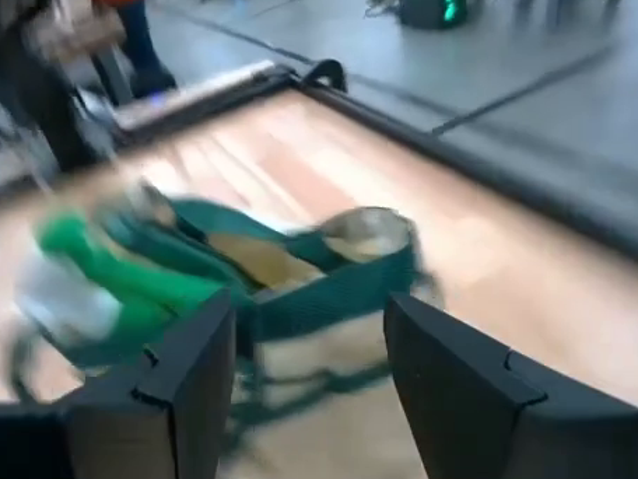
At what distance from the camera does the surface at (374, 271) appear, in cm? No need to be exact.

18 cm

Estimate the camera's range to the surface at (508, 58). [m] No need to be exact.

2.73 m

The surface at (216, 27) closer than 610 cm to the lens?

Yes

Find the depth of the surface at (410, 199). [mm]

464 mm

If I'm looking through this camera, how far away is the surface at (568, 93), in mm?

2304 mm

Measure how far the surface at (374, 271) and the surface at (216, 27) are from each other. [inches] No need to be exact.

191 in

